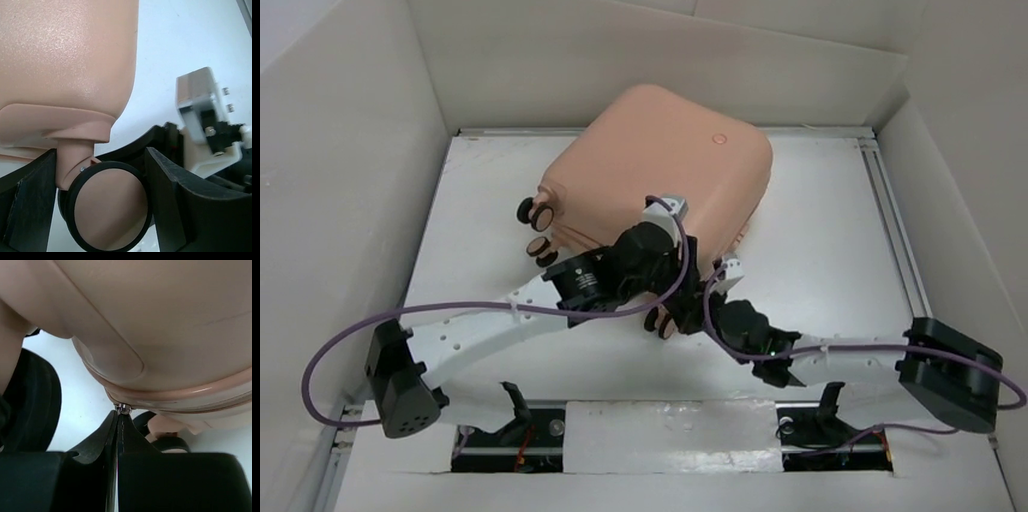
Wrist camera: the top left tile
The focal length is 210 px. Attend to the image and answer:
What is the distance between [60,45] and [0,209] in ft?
0.29

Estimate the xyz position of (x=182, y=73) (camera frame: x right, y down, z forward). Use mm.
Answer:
(116, -108, 433)

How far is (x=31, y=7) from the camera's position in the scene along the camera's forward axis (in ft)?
0.36

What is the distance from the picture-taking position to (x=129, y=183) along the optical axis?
12.9 centimetres

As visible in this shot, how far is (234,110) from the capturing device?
479 mm

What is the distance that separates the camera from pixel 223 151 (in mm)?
142

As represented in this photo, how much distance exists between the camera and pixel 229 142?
137 mm

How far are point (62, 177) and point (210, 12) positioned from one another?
511mm

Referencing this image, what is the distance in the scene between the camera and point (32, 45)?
4.31 inches

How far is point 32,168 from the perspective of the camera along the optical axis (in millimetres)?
98

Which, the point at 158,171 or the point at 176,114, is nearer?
the point at 158,171

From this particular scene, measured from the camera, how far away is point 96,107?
4.96 inches

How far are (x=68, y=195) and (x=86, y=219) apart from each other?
0.02 m

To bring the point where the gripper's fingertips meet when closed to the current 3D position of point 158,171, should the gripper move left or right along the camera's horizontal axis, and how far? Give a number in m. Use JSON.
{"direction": "right", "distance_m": 0.034}

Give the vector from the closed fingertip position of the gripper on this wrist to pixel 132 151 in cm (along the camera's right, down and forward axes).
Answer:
(2.2, 0.5, 4.5)

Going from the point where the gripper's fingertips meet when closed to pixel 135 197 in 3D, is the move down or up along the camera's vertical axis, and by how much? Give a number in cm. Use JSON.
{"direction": "down", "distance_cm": 2.7}

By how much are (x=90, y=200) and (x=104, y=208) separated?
0.034ft

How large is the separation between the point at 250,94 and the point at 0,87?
53.8 cm

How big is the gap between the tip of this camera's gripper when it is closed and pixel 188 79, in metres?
0.08

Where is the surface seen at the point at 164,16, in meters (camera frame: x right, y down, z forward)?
(0.079, -0.224, 0.428)

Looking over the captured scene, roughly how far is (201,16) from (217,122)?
42.6cm

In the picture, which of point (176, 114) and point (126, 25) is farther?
point (176, 114)

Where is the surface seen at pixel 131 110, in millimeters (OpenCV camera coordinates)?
(10, -30, 384)

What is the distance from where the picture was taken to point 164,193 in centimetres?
10.1

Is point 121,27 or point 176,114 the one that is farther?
point 176,114
